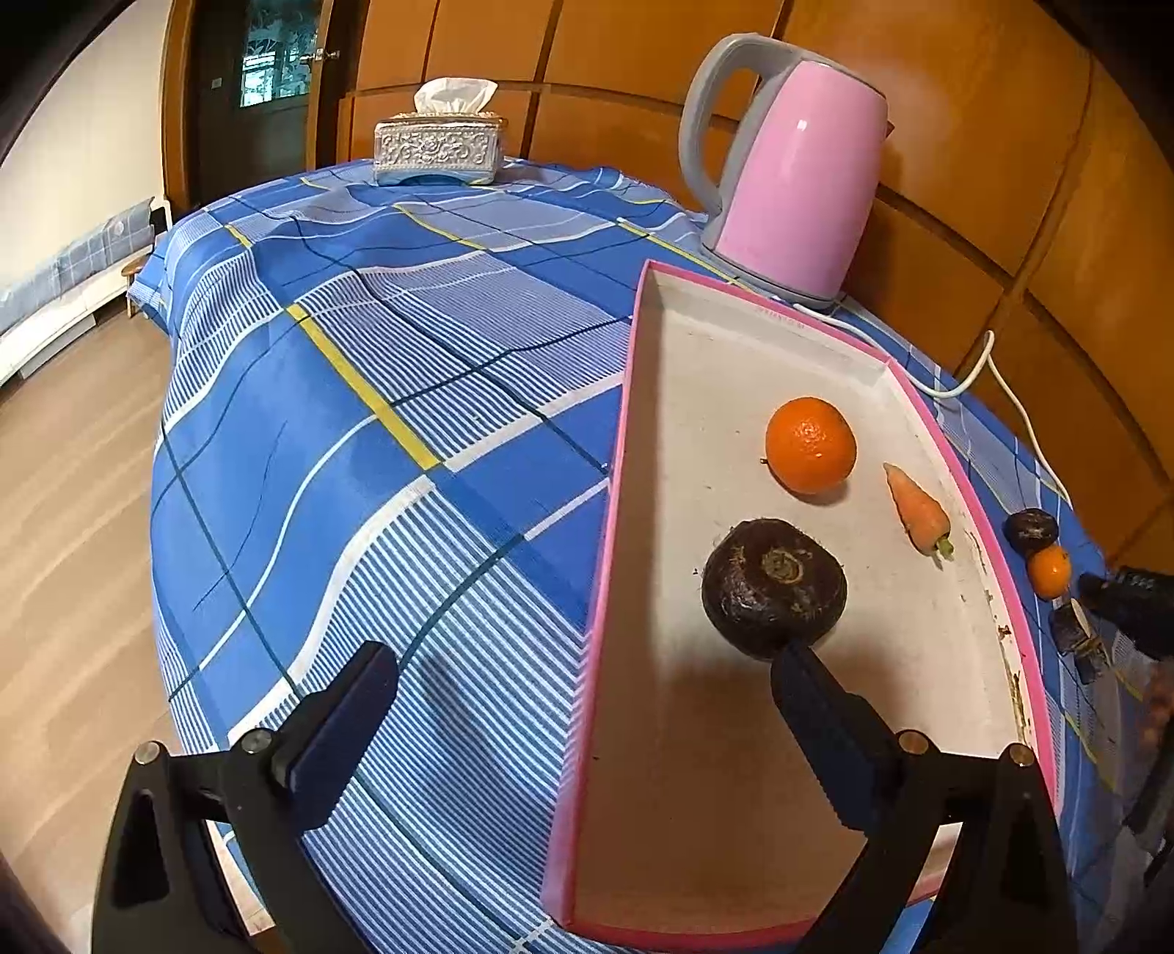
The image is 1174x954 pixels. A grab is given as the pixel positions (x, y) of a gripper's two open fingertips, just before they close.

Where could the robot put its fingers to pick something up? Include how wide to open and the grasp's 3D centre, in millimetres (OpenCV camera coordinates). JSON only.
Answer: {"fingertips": [[745, 412], [829, 532]], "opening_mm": 67, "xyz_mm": [83, -18, 170]}

